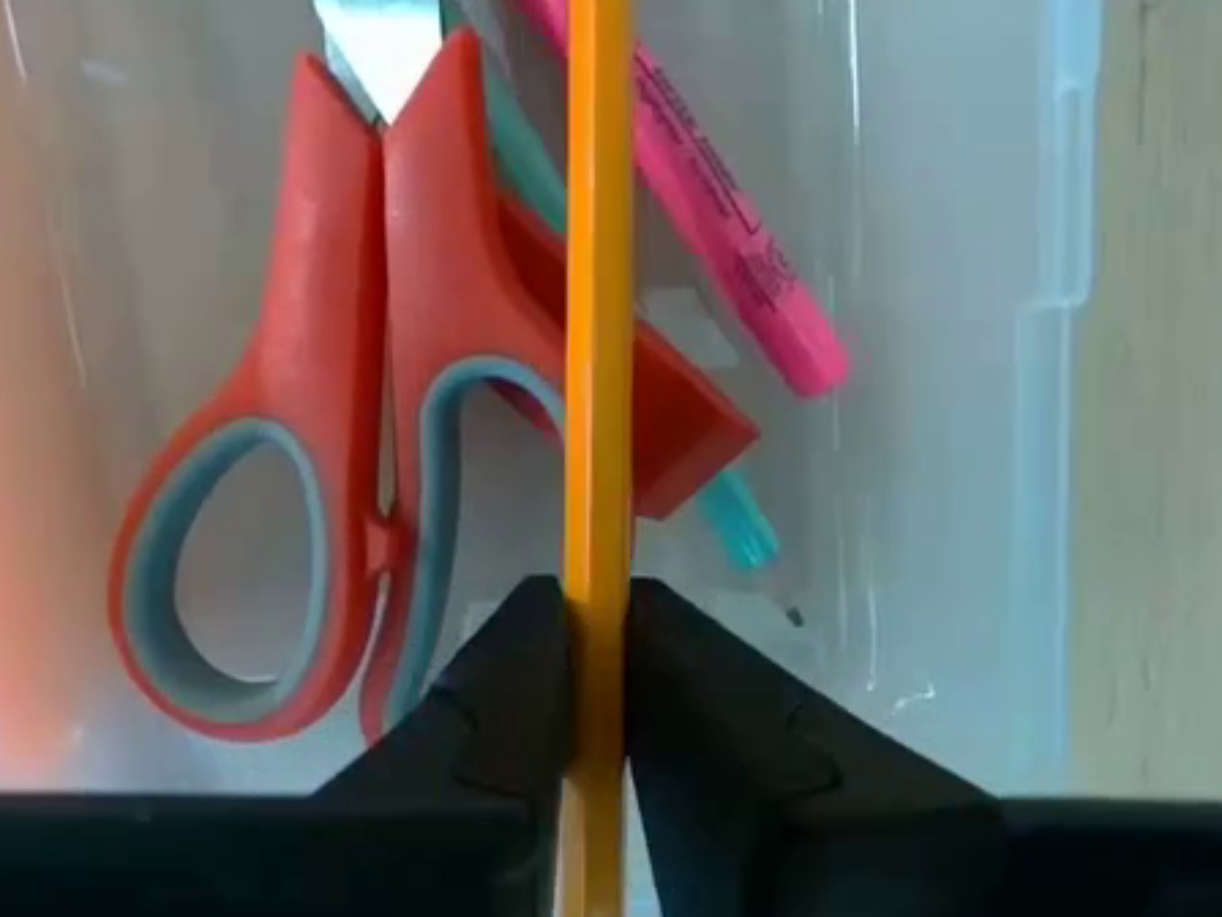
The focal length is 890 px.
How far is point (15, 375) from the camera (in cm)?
13.2
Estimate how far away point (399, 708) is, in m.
0.116
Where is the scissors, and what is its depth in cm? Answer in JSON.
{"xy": [415, 266], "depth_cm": 10.0}
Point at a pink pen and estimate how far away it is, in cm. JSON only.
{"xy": [713, 214], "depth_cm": 11.6}
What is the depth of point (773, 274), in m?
0.117
